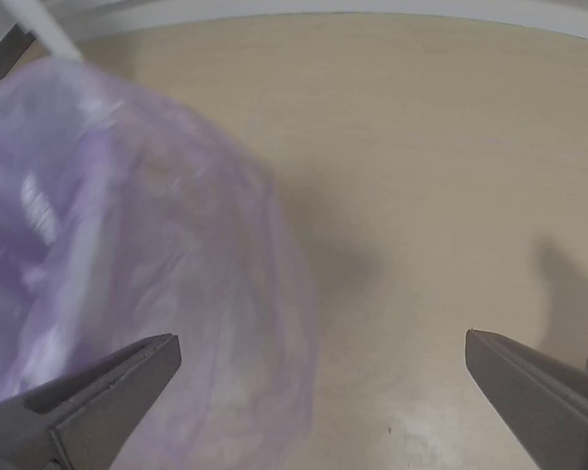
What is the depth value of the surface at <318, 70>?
Approximately 0.404 m

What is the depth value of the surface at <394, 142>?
Approximately 0.336 m

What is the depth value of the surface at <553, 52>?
Approximately 0.329 m

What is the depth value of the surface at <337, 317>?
Approximately 0.289 m

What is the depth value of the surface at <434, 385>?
Approximately 0.247 m

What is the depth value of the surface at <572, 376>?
Approximately 0.053 m

